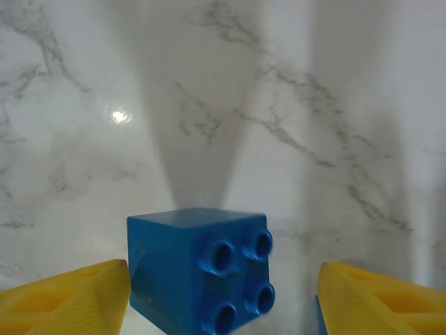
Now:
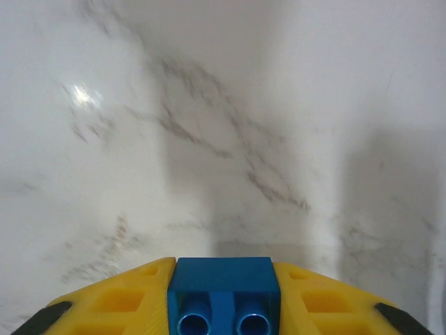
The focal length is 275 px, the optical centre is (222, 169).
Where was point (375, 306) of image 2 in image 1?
on the gripper
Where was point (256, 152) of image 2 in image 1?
[359, 166]
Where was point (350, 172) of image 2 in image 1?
out of view
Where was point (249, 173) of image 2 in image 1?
[350, 186]
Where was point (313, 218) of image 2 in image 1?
[415, 241]
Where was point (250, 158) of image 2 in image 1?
[353, 172]
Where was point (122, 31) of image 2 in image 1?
[240, 40]
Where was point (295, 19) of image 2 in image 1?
[410, 42]
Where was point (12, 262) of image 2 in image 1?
[96, 250]
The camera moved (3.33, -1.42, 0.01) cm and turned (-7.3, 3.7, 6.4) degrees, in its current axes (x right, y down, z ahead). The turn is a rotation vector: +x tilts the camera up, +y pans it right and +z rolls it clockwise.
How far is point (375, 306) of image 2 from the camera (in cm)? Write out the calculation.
Match in image 1: it moves with the camera, so can't triangulate
Depth by eye ≈ 6.2 cm
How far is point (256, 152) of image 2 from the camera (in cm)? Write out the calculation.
Match in image 1: (359, 166)
Lens distortion: small
Corrected for the turn = (359, 166) rotated by (7.3, -3.7, -6.4) degrees = (336, 117)
Parallax in x = 336 - 256 = 80 px
Pixels from centre = 336 - 222 = 114 px
Depth = (focal length * move right - pixels from centre * move ahead) / parallax = (275 * 3.33 - 114 * 0.01) / 80 = (915.75 - 1.14) / 80 = 914.61 / 80 = 11.4 cm
